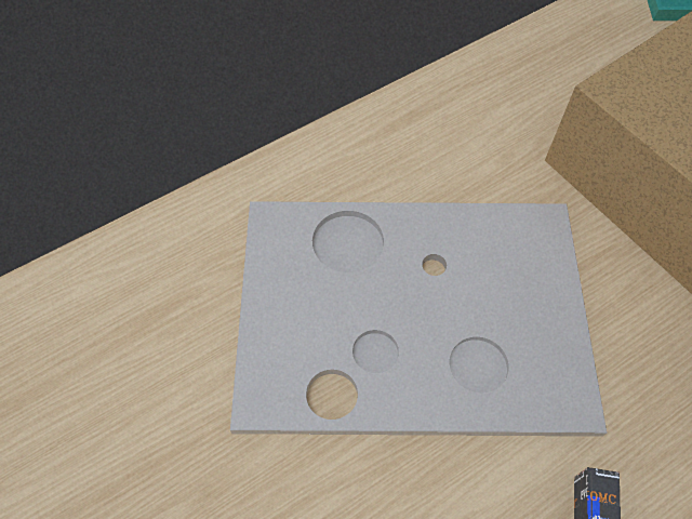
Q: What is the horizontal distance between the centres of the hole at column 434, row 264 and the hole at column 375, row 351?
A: 7 cm
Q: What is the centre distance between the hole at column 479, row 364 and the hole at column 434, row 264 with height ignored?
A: 7 cm
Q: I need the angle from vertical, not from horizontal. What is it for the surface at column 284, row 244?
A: 90 degrees
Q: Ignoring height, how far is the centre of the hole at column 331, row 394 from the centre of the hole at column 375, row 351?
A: 4 cm
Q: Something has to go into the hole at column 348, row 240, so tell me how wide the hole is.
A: 5 cm
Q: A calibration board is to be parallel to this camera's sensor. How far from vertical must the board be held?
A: 61 degrees
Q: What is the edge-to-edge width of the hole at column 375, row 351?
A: 3 cm
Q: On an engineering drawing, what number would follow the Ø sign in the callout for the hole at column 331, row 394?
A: 3 cm
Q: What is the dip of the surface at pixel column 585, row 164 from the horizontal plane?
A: 90 degrees
